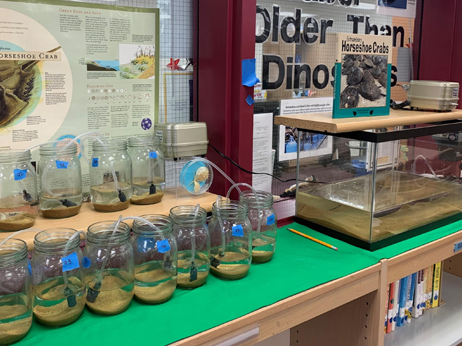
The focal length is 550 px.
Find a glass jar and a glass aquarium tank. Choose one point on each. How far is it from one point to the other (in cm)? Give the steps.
Glass jar: at (2, 292), depth ≈ 99.2 cm
Glass aquarium tank: at (384, 182), depth ≈ 138.8 cm
Offset in the image plane ≈ 84.3 cm
Depth offset = 138.8 - 99.2 = 39.6 cm
Total distance = √(offset in the image plane² + depth offset²) = √(84.3² + 39.6²) = 93.1 cm
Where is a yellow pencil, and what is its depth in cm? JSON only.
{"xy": [313, 239], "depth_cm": 137.8}
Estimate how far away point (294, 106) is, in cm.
160.7
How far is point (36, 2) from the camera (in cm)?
119.9
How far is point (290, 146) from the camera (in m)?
1.602
